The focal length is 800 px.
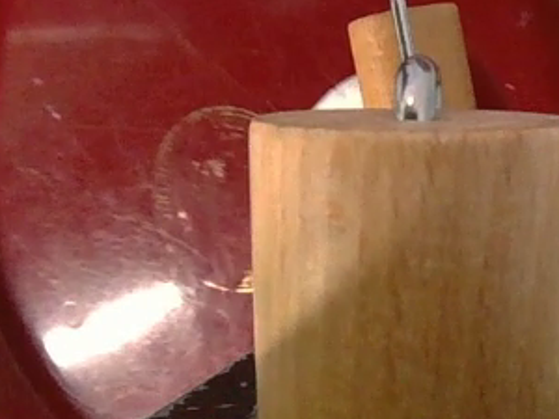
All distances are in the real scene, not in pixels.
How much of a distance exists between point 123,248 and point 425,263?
277 millimetres

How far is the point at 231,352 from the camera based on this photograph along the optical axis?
319mm

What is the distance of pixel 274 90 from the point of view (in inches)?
11.47

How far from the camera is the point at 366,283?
7.3 centimetres

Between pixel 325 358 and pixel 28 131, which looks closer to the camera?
pixel 325 358

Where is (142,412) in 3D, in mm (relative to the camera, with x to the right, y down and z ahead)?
(-55, 85, 348)

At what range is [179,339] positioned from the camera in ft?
1.086

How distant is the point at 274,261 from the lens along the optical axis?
3.16 inches

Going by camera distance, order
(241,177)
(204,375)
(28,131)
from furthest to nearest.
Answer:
(28,131) > (204,375) > (241,177)

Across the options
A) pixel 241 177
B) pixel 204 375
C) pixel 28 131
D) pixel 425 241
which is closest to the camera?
pixel 425 241

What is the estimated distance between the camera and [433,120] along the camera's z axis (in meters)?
0.081

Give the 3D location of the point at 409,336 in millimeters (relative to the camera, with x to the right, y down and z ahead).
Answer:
(12, 12, 73)

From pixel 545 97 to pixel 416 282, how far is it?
0.617ft

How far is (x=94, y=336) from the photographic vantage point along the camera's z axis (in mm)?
355

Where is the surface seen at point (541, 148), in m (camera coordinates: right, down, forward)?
(0.025, -0.006, 0.073)

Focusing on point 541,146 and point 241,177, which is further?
point 241,177

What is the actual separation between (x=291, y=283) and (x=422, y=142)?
1.9 cm

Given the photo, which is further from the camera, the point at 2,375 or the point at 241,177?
the point at 2,375

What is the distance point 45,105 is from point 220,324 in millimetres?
116

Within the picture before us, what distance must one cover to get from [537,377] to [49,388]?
327 millimetres

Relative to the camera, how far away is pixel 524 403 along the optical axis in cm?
7.5

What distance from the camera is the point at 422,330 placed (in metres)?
0.072

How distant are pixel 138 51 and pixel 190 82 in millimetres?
26
